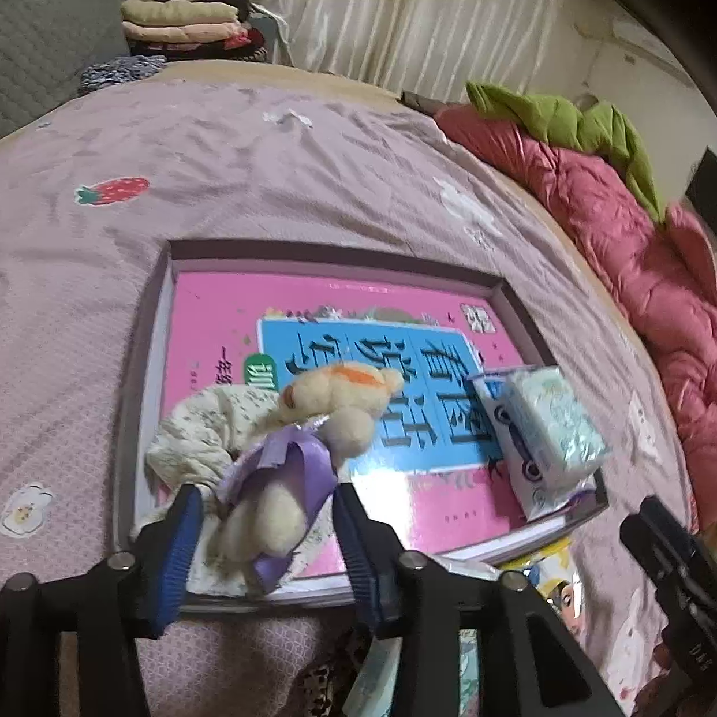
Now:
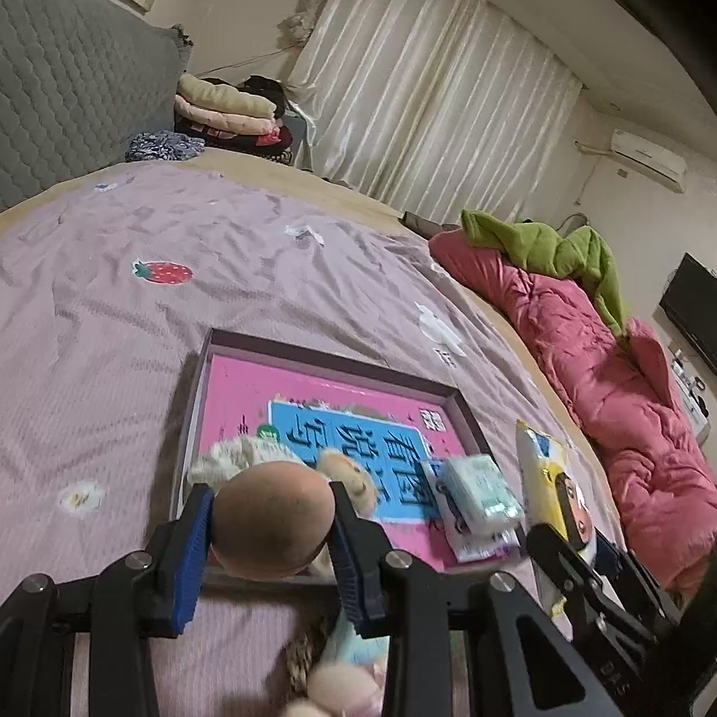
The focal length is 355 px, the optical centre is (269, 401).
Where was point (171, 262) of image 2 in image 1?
[123, 177]
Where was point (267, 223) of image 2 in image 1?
[241, 112]
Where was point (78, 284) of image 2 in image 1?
[11, 235]
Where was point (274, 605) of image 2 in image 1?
[286, 621]
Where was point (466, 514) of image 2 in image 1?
[537, 456]
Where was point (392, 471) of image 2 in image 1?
[436, 397]
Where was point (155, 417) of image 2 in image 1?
[105, 376]
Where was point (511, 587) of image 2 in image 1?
on the gripper
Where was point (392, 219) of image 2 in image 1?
[390, 99]
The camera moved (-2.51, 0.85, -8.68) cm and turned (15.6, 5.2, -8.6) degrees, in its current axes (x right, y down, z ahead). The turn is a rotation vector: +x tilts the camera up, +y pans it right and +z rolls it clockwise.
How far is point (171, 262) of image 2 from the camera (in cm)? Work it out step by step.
In image 1: (123, 177)
Lens distortion: too large to triangulate
Depth ~ 42.7 cm
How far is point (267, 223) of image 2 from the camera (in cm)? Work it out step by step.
In image 1: (241, 112)
Lens distortion: too large to triangulate
Depth ~ 61.9 cm
